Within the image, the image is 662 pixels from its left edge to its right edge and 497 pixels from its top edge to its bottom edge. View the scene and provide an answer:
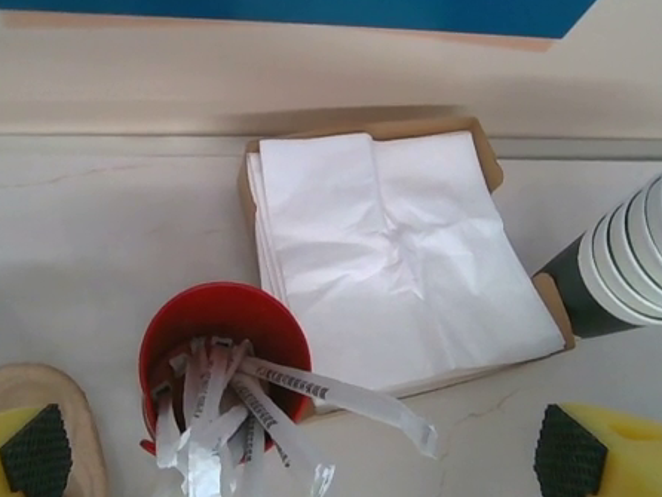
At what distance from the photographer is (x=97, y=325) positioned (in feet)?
1.353

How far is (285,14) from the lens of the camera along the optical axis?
0.393m

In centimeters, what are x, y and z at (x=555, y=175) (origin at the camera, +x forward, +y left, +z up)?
(58.1, -21.9, 7.1)

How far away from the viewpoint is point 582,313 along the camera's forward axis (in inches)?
17.51

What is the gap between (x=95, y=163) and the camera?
0.460 meters

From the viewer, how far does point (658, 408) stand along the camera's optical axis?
50.9cm

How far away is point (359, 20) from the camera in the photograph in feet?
1.344

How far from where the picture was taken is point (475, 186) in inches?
19.54

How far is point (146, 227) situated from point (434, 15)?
0.270 metres

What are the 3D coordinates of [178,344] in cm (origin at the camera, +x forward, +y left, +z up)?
(40.9, 10.7, -6.8)

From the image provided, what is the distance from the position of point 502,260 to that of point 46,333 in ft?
1.141

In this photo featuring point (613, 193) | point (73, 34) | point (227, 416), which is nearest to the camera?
point (227, 416)

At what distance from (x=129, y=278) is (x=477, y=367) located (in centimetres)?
26.1

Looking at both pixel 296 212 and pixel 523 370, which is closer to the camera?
pixel 296 212

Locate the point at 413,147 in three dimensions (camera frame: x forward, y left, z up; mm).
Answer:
(494, -69, 85)

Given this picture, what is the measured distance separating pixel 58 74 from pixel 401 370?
1.068 feet

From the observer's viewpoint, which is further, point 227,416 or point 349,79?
point 349,79

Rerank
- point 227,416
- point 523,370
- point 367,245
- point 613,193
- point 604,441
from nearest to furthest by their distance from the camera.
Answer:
point 604,441 → point 227,416 → point 367,245 → point 523,370 → point 613,193

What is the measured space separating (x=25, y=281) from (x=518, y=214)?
1.385 ft

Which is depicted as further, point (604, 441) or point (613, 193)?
point (613, 193)

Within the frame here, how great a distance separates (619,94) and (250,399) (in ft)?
1.493

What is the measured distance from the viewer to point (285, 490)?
1.331 ft

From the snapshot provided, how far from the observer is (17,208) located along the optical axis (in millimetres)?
429
